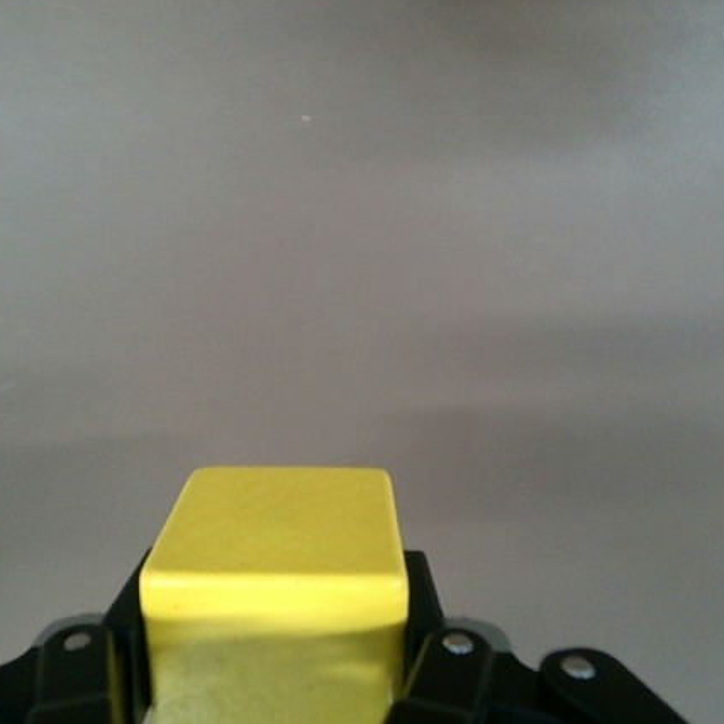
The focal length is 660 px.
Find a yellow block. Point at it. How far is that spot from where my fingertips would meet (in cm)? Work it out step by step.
Where the fingertips would meet: pixel (290, 587), depth ≈ 16.4 cm
Yellow block: pixel (273, 579), depth ≈ 12.3 cm
Ahead = object depth − fingertip depth = 12.3 − 16.4 = -4.1 cm
Right of the fingertips ≈ 0.0 cm
Down from the fingertips ≈ -1.6 cm
Straight-line distance = √(ahead² + right² + down²) = √((-4.1)² + 0.0² + (-1.6)²) = 4.4 cm
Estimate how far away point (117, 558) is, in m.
0.364
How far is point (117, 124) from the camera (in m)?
0.322
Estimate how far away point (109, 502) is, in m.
0.357
